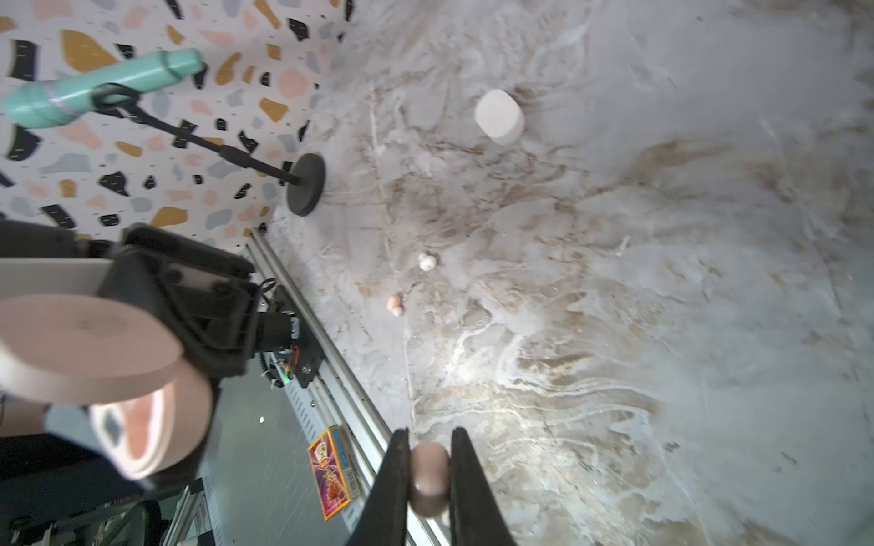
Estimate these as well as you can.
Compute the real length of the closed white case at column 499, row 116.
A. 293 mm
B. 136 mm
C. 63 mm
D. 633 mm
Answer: C.
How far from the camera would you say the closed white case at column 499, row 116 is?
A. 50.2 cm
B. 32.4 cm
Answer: B.
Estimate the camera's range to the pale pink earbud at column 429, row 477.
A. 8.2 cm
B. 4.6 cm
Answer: A.
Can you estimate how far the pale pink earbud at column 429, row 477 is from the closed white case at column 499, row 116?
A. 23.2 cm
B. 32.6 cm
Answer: B.
